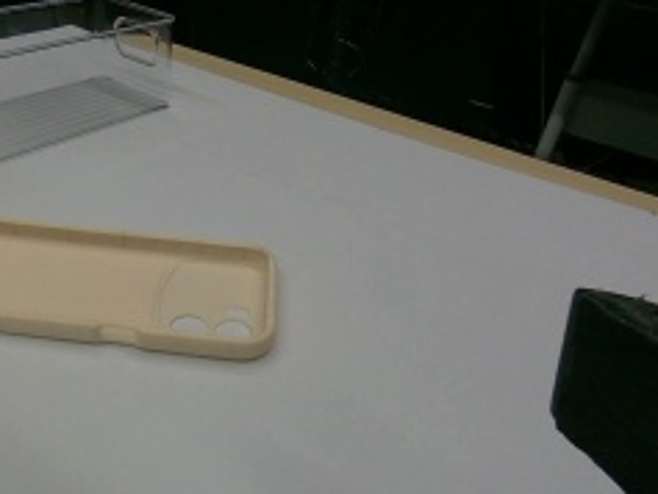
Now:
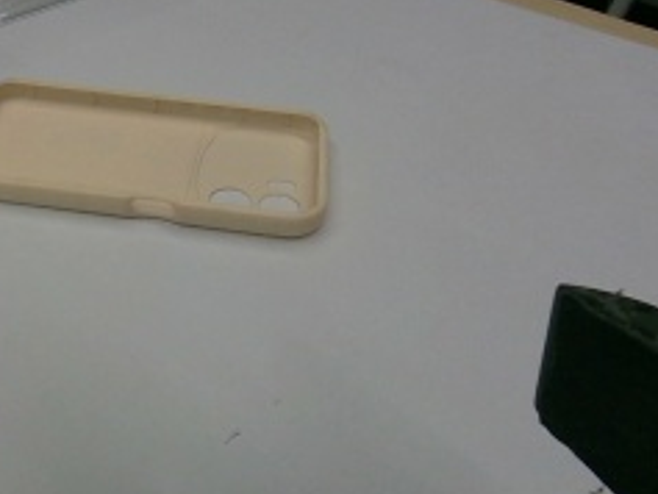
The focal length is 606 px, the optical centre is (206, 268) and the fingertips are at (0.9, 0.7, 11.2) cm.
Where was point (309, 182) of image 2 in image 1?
[260, 309]
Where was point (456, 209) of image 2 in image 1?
[393, 332]
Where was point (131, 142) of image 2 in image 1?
[100, 274]
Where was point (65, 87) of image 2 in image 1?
[42, 225]
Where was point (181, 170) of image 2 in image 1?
[145, 299]
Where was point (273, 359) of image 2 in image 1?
[227, 474]
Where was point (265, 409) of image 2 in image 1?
out of view
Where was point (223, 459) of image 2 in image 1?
out of view
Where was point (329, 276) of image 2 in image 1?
[278, 395]
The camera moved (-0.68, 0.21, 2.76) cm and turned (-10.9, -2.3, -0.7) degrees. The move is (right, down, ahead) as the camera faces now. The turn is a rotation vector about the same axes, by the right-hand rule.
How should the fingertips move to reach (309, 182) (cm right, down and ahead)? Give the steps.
In image 1: (260, 309)
Lens distortion: small
Without the rotation = (260, 309) rotated by (10.9, 2.3, 0.7) degrees = (285, 194)
Parallax in x = 285 - 309 = -24 px
Pixels from centre = 285 - 206 = 79 px
Depth = (focal length * move right - pixels from centre * move ahead) / parallax = (606 * (-0.68) - 79 * 2.76) / (-24) = (-412.08 - 218.04) / (-24) = -630.12 / (-24) = 26.3 cm
Right of the camera = (x - centre x) * depth / focal length = (309 - 206) * 26.3 / 606 = 4.5 cm
Down from the camera = (y - centre y) * depth / focal length = (182 - 268) * 26.3 / 606 = -3.7 cm
Offset = (right, down, depth) - fingertips = (4.5, -3.7, 26.3) - (0.9, 0.7, 11.2) = (3.6, -4.4, 15.1) cm
If I closed now, would that point be between the fingertips? no
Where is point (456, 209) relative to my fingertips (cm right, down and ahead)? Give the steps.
In image 1: (393, 332)
Lens distortion: small
Without the rotation = (393, 332) rotated by (10.9, 2.3, 0.7) degrees = (419, 219)
Parallax in x = 419 - 456 = -37 px
Pixels from centre = 419 - 206 = 213 px
Depth = (focal length * move right - pixels from centre * move ahead) / parallax = (606 * (-0.68) - 213 * 2.76) / (-37) = (-412.08 - 587.88) / (-37) = -999.96 / (-37) = 27.0 cm
Right of the camera = (x - centre x) * depth / focal length = (456 - 206) * 27.0 / 606 = 11.1 cm
Down from the camera = (y - centre y) * depth / focal length = (209 - 268) * 27.0 / 606 = -2.6 cm
Offset = (right, down, depth) - fingertips = (11.1, -2.6, 27.0) - (0.9, 0.7, 11.2) = (10.2, -3.3, 15.8) cm
If I closed now, would that point be between the fingertips? no
